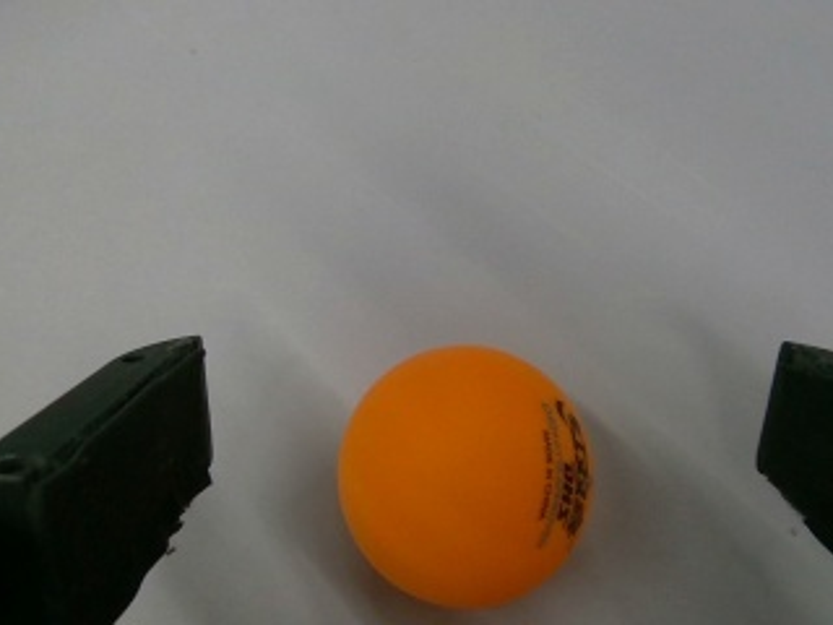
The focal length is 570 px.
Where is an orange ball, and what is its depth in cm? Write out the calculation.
Position in the image: (462, 457)
Endpoints: (347, 429), (581, 523)
Span in pixels = √((581 − 347)² + (523 − 429)²) = 252 px
Real span ≈ 3.7 cm
Distance = focal length × real span / span in pixels = 570 × 3.7 / 252 = 8.4 cm
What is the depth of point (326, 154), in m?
0.148
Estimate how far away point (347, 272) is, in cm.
13.2
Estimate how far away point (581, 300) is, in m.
0.128
